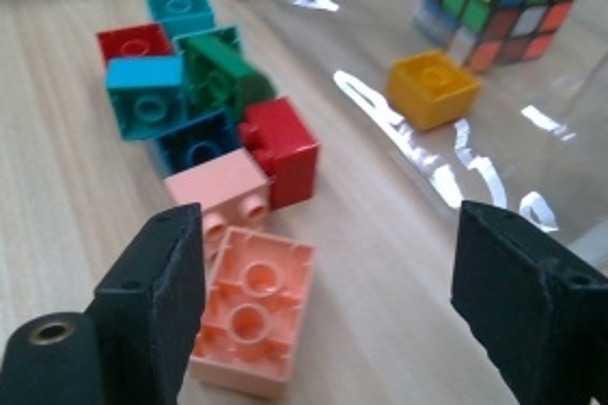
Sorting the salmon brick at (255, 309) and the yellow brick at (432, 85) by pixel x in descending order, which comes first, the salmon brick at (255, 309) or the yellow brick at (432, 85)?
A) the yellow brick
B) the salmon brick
A)
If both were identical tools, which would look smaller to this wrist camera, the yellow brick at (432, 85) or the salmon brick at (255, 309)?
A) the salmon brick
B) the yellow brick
B)
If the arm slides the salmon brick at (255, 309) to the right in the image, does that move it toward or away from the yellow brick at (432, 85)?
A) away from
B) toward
B)
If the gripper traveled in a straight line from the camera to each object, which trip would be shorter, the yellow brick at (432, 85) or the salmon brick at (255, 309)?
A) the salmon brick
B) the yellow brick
A)
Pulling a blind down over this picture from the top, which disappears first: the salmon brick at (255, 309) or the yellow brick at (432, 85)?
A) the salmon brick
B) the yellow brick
B)
